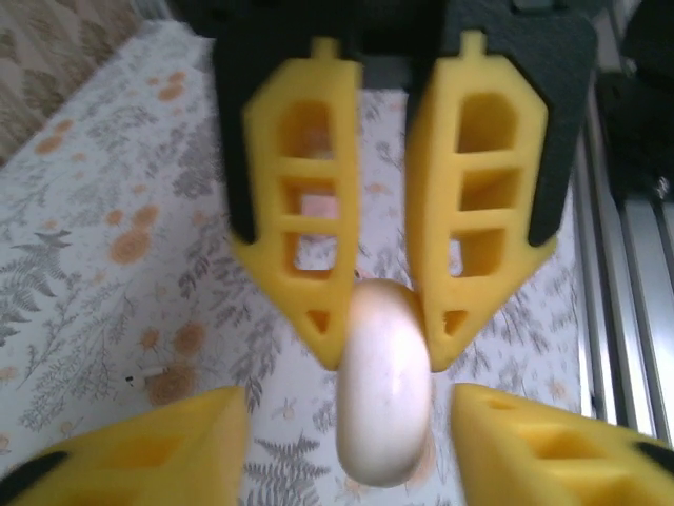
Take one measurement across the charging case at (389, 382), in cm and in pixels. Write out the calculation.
Physical size ≈ 1.9 cm
Endpoints: (337, 382), (431, 382)
Size in the image = 431 − 337 = 94 px
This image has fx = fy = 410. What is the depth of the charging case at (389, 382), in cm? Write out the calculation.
Distance = focal length × physical size / size in the image = 410 × 1.9 / 94 = 8.3 cm
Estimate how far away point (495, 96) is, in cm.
7.1
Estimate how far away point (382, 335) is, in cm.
8.5
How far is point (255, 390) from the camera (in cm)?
32.6
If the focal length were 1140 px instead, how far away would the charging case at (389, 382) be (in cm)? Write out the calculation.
Distance = focal length × physical size / size in the image = 1140 × 1.9 / 94 = 23.0 cm
